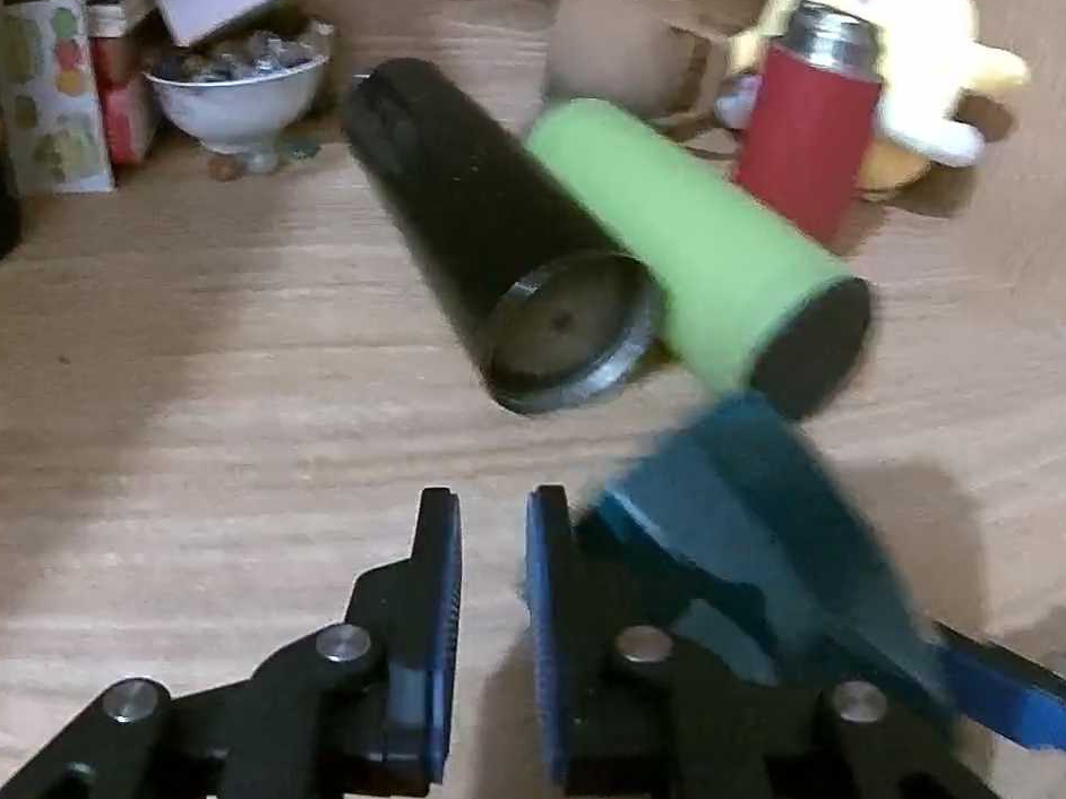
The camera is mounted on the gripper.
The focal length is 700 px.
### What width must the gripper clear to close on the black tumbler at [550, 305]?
5.4 cm

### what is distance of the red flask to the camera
26.5 cm

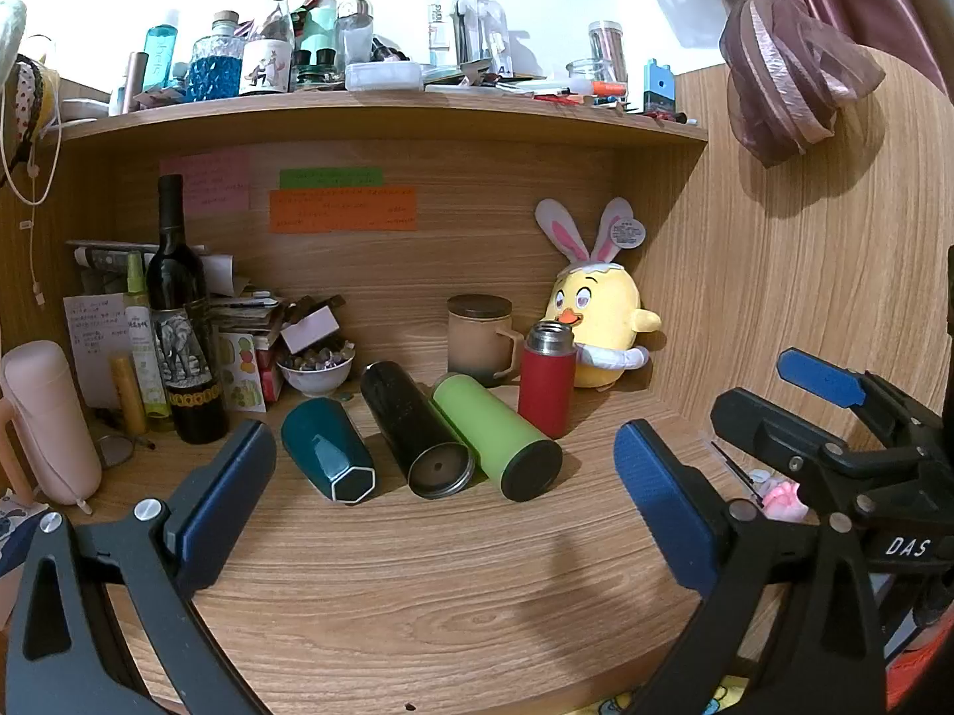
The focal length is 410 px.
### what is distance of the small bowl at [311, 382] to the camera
49.2 cm

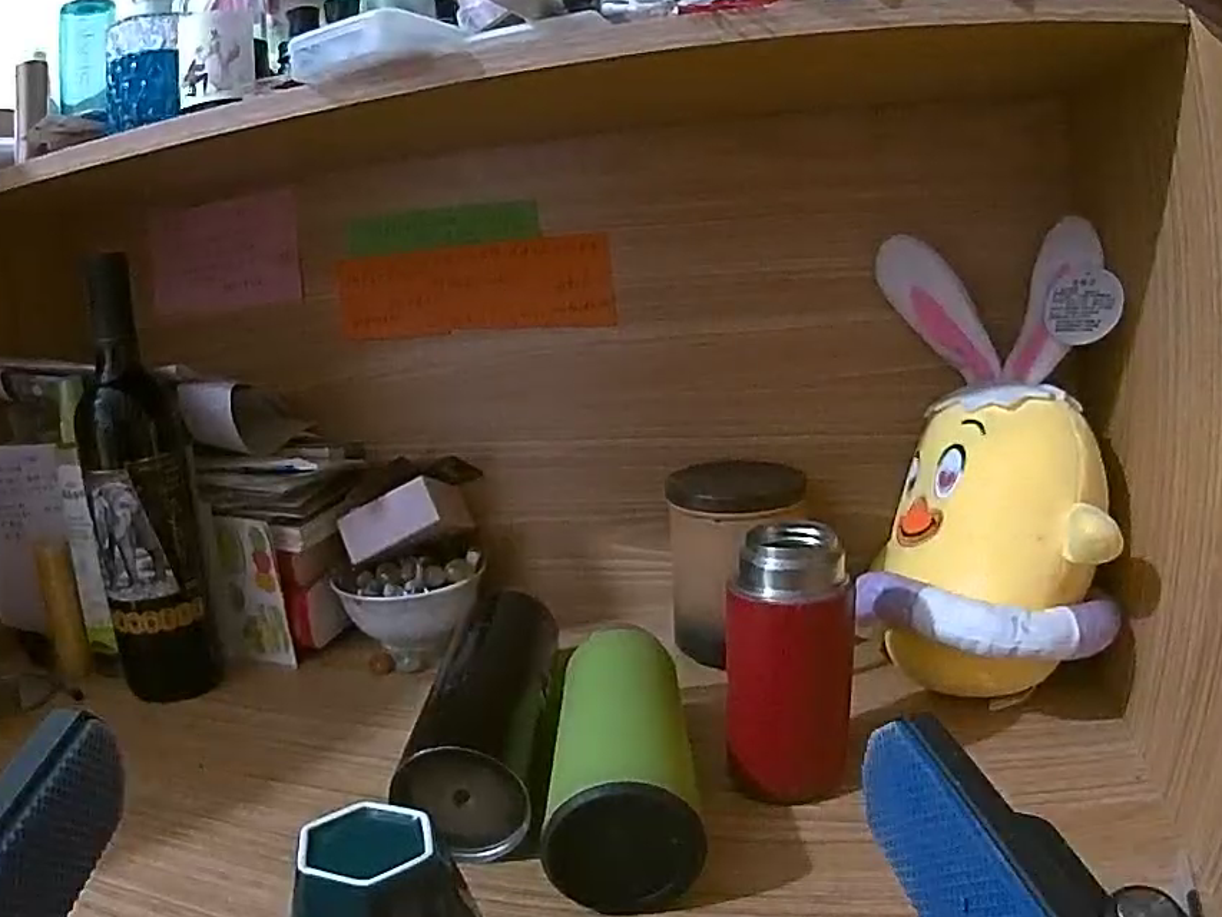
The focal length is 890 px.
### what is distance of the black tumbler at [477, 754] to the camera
36.6 cm

